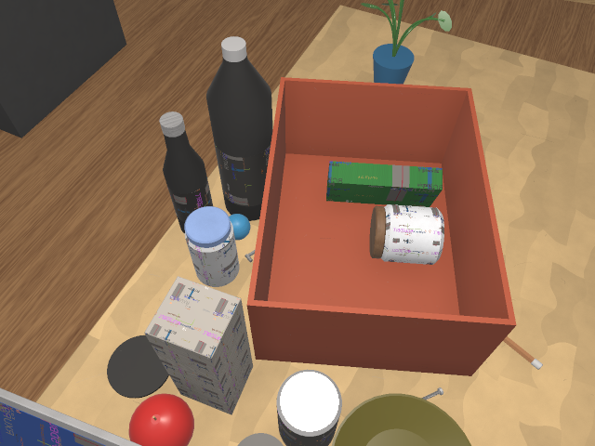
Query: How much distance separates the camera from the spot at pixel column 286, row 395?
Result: about 56.6 cm
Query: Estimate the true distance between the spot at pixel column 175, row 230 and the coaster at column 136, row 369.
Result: about 23.5 cm
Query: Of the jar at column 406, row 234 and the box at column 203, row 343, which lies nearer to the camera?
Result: the box
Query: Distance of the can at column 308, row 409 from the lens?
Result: about 55.7 cm
